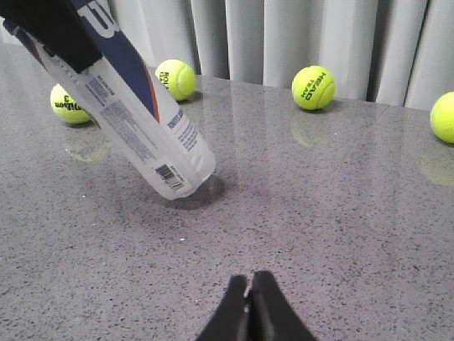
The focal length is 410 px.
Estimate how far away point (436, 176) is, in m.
0.473
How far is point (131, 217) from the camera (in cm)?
42.9
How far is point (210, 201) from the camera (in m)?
0.449
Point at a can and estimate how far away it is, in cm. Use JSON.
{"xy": [135, 117], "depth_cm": 36.7}
